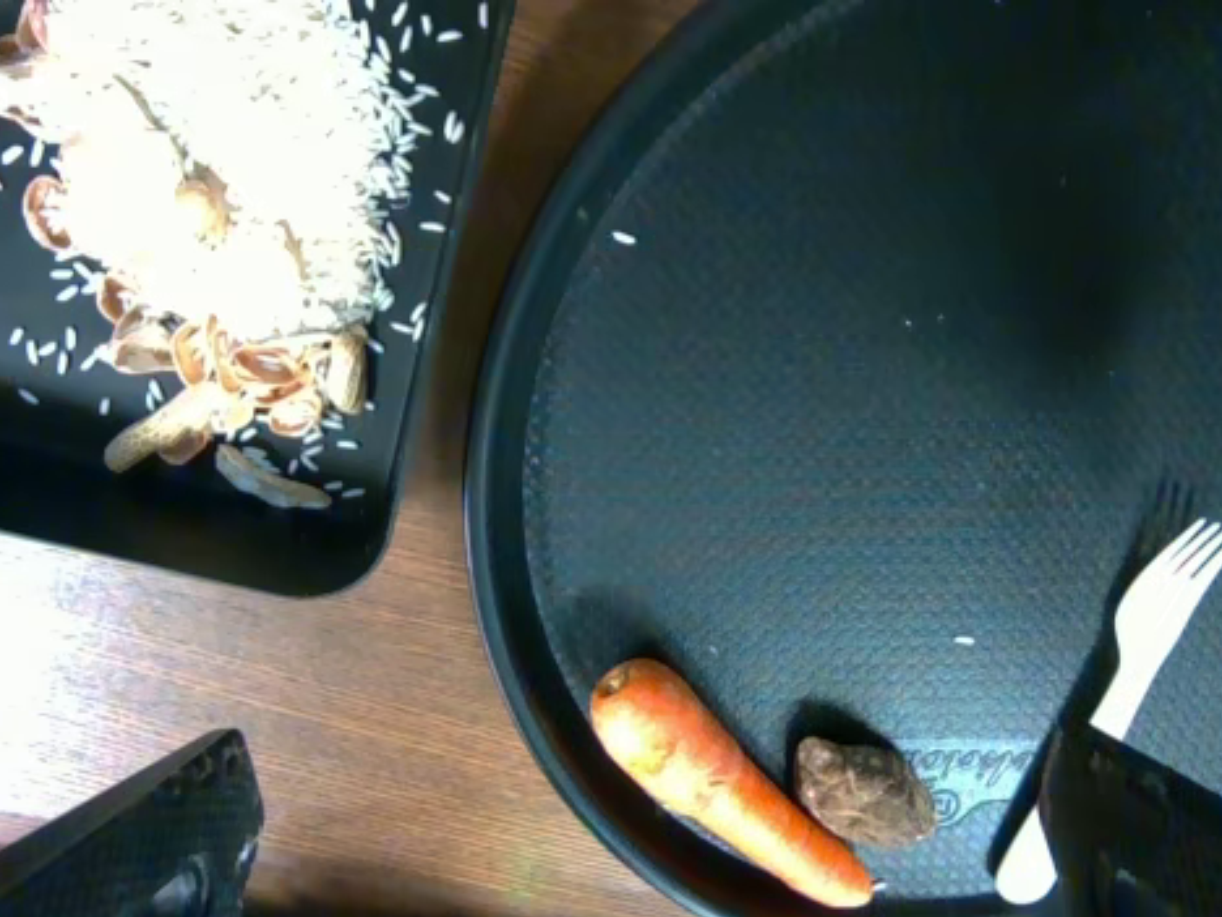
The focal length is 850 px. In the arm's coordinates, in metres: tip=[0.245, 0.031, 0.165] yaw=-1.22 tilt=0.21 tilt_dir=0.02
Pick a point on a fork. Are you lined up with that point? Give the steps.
Fork: at (1168, 589)
Where the gripper would land: (617, 437)
Gap right in the image: about 0.192 m
Gap up in the image: about -0.055 m
Image right, in the arm's axes = (cos(yaw), sin(yaw)) = (cos(-1.22), sin(-1.22)) = (0.344, -0.939)
Image up, in the arm's axes = (-sin(yaw), cos(yaw)) = (0.939, 0.344)
Move = gap right * image right + gap up * image up = 0.192 * (0.344, -0.939) + (-0.055) * (0.939, 0.344) = (0.014, -0.199) m
Goal = tip + move = (0.245, 0.031) + (0.014, -0.199) = (0.259, -0.168) m
Distance to move = sqrt(0.014^2 + (-0.199)^2) = 0.199 m
Lined up (within 0.02 m)? 0.199 >= 0.02, so no
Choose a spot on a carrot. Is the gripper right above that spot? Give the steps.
Carrot: at (664, 735)
Where the gripper would land: (617, 437)
Gap right in the image: about 0.013 m
Gap up in the image: about -0.086 m
Image right, in the arm's axes = (cos(yaw), sin(yaw)) = (cos(-1.22), sin(-1.22)) = (0.344, -0.939)
Image up, in the arm's axes = (-sin(yaw), cos(yaw)) = (0.939, 0.344)
Move = gap right * image right + gap up * image up = 0.013 * (0.344, -0.939) + (-0.086) * (0.939, 0.344) = (-0.076, -0.042) m
Goal = tip + move = (0.245, 0.031) + (-0.076, -0.042) = (0.169, -0.011) m
Distance to move = sqrt((-0.076)^2 + (-0.042)^2) = 0.087 m
Lined up (within 0.02 m)? 0.087 >= 0.02, so no
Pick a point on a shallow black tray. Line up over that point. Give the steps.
Shallow black tray: at (9, 474)
Where the gripper would land: (617, 437)
Gap right in the image: about -0.175 m
Gap up in the image: about -0.007 m
Image right, in the arm's axes = (cos(yaw), sin(yaw)) = (cos(-1.22), sin(-1.22)) = (0.344, -0.939)
Image up, in the arm's axes = (-sin(yaw), cos(yaw)) = (0.939, 0.344)
Move = gap right * image right + gap up * image up = -0.175 * (0.344, -0.939) + (-0.007) * (0.939, 0.344) = (-0.067, 0.162) m
Goal = tip + move = (0.245, 0.031) + (-0.067, 0.162) = (0.178, 0.193) m
Distance to move = sqrt((-0.067)^2 + 0.162^2) = 0.175 m
Already lined up (within 0.02 m)? 0.175 >= 0.02, so no
